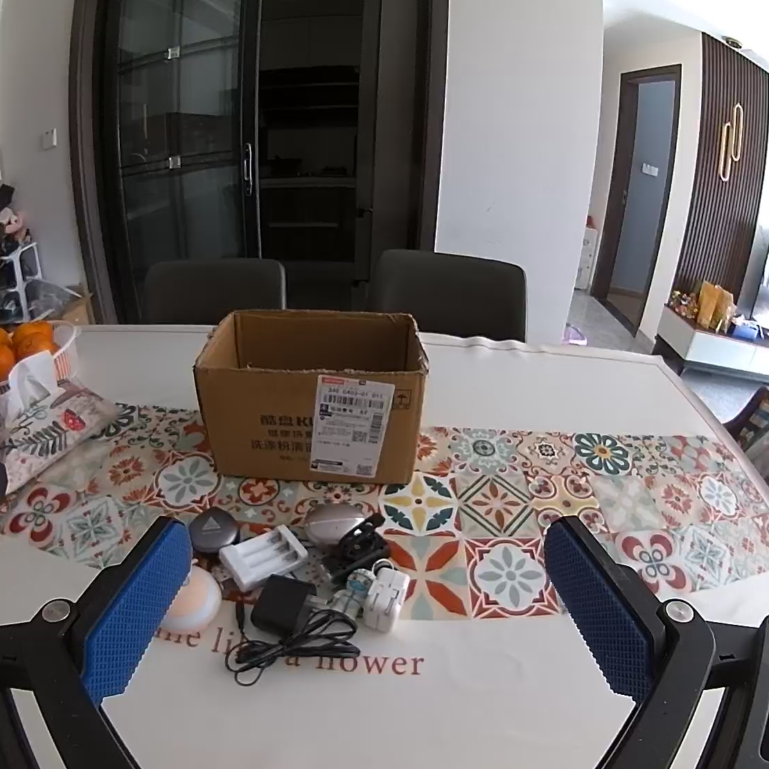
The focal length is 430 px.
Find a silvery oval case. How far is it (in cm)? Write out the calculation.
Pixel: (337, 524)
Edge pixels: (309, 541), (348, 505)
Size in pixels = sqrt((348 - 309)**2 + (541 - 505)**2) = 53 px
True size ~ 5.5 cm
Depth = focal length * true size / size in pixels = 430 * 5.5 / 53 = 44.6 cm
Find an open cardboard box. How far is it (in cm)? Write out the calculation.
Pixel: (310, 399)
Edge pixels: (196, 392), (423, 400)
Size in pixels = sqrt((423 - 196)**2 + (400 - 392)**2) = 227 px
True size ~ 23.6 cm
Depth = focal length * true size / size in pixels = 430 * 23.6 / 227 = 44.7 cm
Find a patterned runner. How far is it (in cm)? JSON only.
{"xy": [500, 510], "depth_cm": 46.5}
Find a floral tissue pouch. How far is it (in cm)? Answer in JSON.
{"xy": [46, 420], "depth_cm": 47.2}
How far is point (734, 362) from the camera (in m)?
2.017
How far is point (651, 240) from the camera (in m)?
3.099
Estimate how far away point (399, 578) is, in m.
0.343
